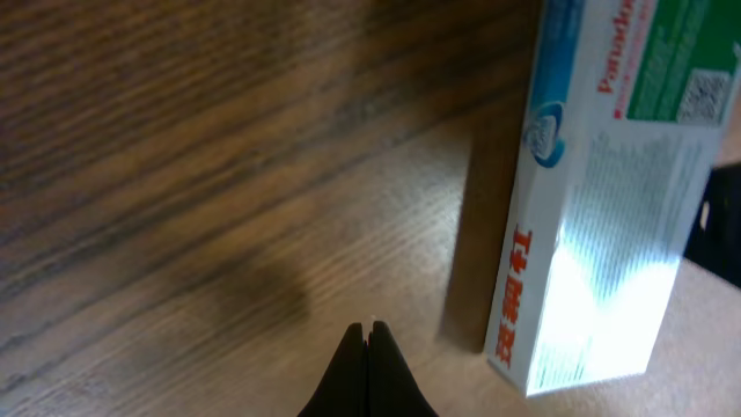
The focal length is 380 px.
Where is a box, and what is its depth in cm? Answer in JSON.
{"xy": [602, 220], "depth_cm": 10.6}
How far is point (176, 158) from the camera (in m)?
0.085
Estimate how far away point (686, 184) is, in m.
0.109
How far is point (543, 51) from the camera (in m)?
0.099
